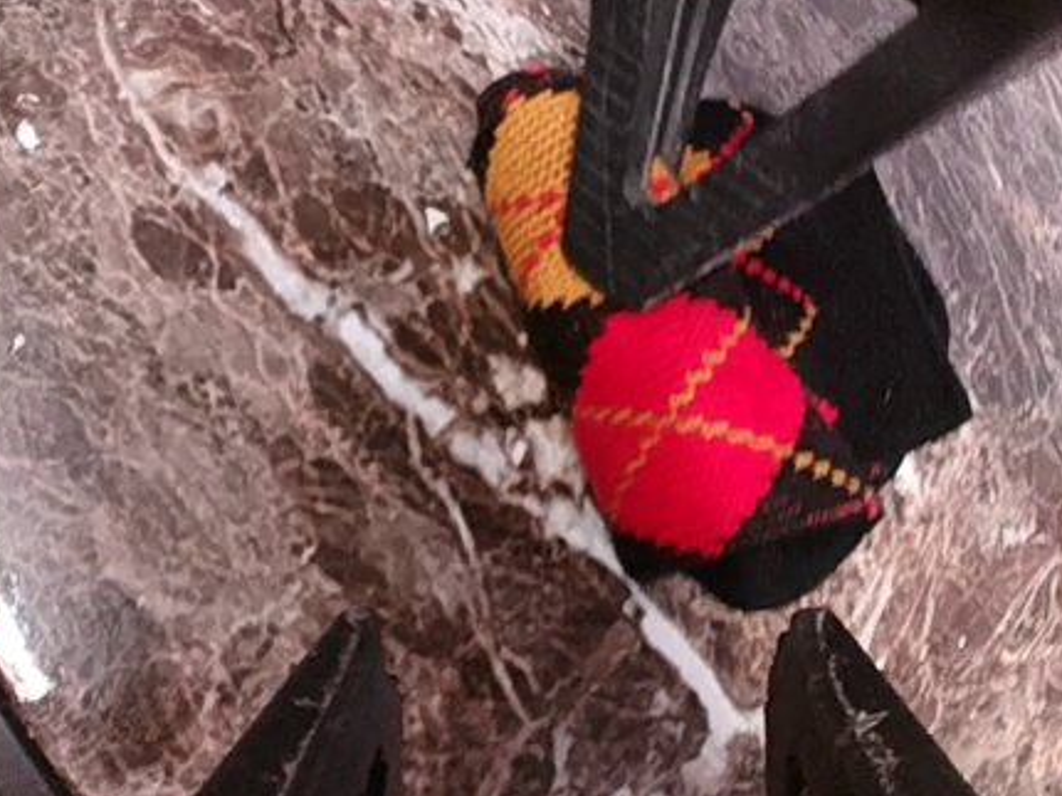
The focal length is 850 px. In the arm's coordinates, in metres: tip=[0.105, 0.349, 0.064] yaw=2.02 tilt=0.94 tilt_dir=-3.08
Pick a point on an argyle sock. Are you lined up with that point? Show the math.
Argyle sock: at (749, 409)
Spot straight below the gripper: (426, 615)
Gap right in the image ≈ 0.033 m
Gap up in the image ≈ 0.030 m
Image right, in the arm's axes = (cos(yaw), sin(yaw)) = (cos(2.02), sin(2.02)) = (-0.434, 0.901)
Image up, in the arm's axes = (-sin(yaw), cos(yaw)) = (-0.901, -0.434)
Move = gap right × image right + gap up × image up = 0.033 × (-0.434, 0.901) + 0.030 × (-0.901, -0.434) = (-0.041, 0.017) m
Target = tip + move = (0.105, 0.349) + (-0.041, 0.017) = (0.064, 0.366) m
Length of the move = √((-0.041)² + 0.017²) = 0.044 m
Lined up (within 0.02 m)? 0.044 ≥ 0.02, so no
